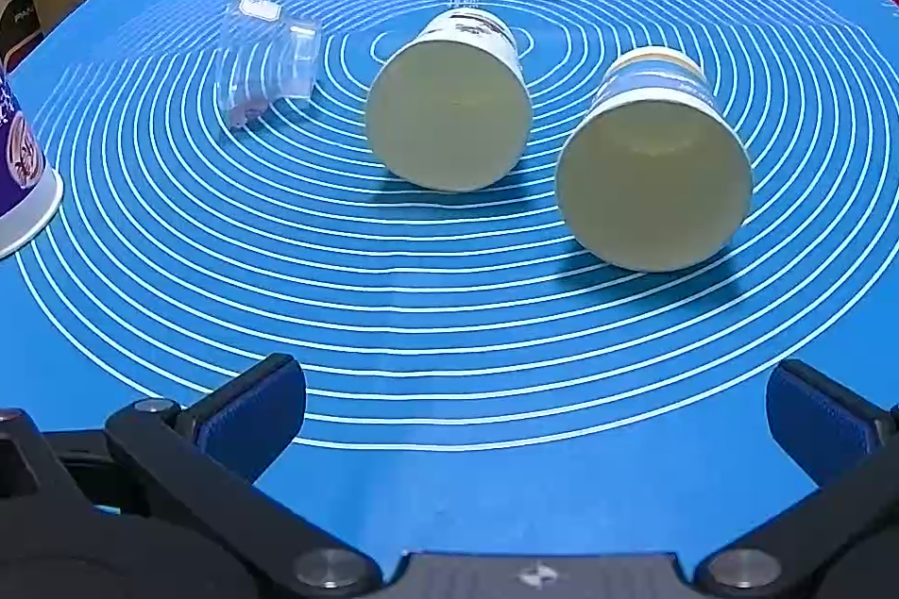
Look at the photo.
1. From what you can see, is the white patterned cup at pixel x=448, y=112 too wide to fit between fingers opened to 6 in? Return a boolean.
false
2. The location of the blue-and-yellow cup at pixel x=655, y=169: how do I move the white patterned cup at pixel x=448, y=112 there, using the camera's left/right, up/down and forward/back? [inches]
right by 3.0 in, down by 1.0 in, back by 1.7 in
